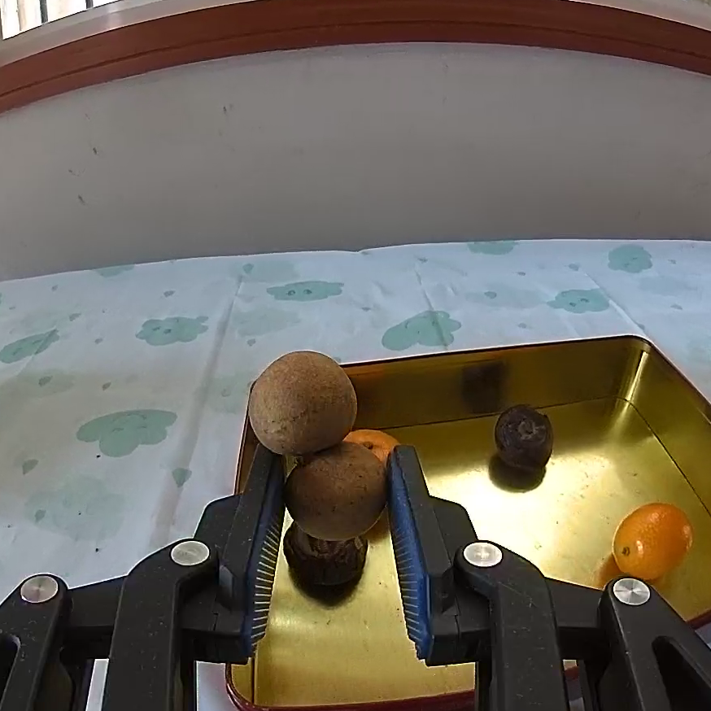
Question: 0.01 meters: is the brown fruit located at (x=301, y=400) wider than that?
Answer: yes

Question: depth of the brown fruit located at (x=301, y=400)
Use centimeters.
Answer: 11

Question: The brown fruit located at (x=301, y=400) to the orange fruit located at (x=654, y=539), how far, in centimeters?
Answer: 18

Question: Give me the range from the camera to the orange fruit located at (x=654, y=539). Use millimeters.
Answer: 172

